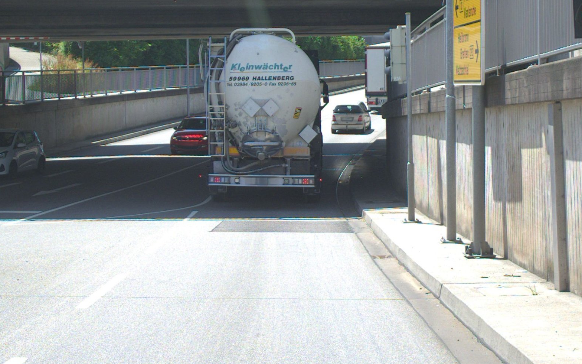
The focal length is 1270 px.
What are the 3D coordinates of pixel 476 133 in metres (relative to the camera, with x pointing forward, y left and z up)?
(18.18, -2.65, 0.69)

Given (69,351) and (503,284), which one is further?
(503,284)

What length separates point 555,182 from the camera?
42.0 ft

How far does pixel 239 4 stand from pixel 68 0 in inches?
216

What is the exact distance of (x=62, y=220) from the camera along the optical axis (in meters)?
24.5

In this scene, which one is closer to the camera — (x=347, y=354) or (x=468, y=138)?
(x=347, y=354)

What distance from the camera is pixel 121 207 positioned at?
2794 cm

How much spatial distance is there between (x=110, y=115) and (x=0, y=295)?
4685 cm

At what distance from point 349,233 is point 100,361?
12.6 meters

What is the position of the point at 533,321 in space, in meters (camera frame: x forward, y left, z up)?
(10.33, -1.97, -1.12)

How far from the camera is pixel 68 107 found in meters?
53.7

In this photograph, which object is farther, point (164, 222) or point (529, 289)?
point (164, 222)

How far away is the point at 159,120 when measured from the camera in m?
67.3

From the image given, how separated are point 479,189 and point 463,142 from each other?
107 centimetres

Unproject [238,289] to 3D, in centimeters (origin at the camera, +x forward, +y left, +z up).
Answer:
(1402, 57, -117)

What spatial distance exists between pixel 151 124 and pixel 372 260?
49574 millimetres

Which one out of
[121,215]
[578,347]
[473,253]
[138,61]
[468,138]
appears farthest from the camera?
[138,61]

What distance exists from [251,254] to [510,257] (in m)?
4.06

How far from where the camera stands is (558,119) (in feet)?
40.6

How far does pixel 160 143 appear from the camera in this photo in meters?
56.1

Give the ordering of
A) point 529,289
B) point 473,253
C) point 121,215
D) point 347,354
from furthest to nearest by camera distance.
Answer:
1. point 121,215
2. point 473,253
3. point 529,289
4. point 347,354

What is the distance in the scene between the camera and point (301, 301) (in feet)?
42.7

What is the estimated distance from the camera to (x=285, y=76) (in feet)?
86.6
